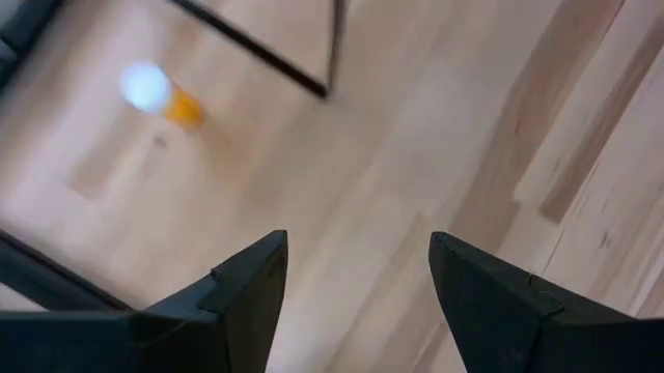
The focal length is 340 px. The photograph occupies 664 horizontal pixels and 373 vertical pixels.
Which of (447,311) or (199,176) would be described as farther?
(199,176)

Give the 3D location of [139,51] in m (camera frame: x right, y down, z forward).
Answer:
(-0.151, -0.107, 0.257)

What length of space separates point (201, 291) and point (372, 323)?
224mm

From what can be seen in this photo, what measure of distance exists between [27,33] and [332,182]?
248mm

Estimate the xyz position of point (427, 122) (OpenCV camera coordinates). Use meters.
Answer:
(0.075, -0.053, 0.267)

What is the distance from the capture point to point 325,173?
0.264 m

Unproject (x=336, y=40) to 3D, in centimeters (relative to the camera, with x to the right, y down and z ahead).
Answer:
(0.2, -11.7, 26.5)

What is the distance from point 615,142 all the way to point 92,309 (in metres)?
0.427

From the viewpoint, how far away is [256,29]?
0.262 metres

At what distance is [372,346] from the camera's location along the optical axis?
0.263 m

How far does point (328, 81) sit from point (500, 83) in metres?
0.139

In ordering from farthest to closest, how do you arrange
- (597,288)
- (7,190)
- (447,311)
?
1. (597,288)
2. (7,190)
3. (447,311)

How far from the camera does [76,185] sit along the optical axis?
253 mm

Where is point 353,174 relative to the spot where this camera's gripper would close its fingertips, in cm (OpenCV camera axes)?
(0.5, -3.0, 15.5)

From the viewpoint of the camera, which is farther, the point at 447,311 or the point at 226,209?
the point at 226,209

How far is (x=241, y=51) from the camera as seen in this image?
10.30 inches

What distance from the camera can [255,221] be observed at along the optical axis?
26.1 centimetres

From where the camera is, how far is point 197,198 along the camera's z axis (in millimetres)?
260

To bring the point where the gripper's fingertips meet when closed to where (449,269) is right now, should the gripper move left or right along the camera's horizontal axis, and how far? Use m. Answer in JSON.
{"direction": "right", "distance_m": 0.021}

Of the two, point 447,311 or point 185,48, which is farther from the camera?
point 185,48

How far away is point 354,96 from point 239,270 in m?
0.215

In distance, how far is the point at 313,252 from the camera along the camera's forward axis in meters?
0.263

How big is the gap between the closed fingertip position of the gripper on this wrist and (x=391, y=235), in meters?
0.161

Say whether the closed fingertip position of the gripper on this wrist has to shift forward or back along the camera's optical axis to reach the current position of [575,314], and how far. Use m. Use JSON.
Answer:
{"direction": "back", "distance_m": 0.051}

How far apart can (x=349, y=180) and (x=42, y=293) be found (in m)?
0.239

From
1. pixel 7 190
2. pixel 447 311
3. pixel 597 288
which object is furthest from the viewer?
pixel 597 288

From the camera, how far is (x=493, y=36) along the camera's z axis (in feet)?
0.886
